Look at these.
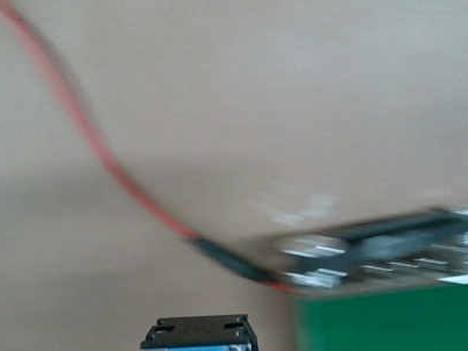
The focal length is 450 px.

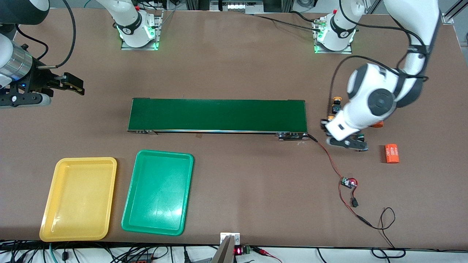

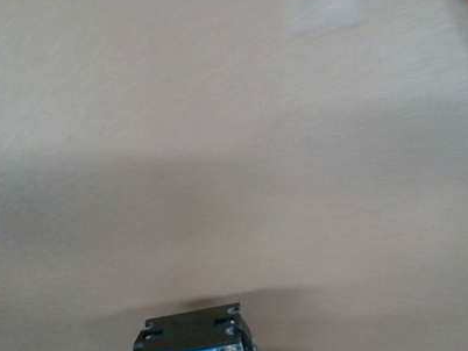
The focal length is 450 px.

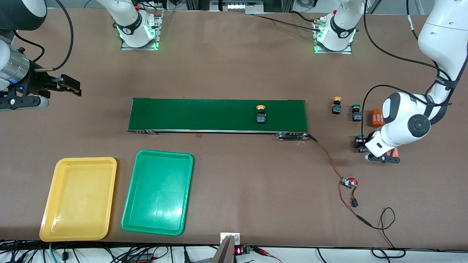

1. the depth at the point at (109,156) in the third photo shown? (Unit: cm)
That's 15.5 centimetres.
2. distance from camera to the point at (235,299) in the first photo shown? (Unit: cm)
30.4 centimetres, roughly.
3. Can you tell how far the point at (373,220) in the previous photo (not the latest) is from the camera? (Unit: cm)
That's 15.9 centimetres.
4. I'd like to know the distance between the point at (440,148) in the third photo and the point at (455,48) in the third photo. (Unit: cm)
I get 3.3 centimetres.
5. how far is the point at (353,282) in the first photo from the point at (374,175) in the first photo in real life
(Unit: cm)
roughly 8.5 centimetres
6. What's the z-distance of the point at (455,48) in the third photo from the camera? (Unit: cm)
The depth is 15.4 centimetres.
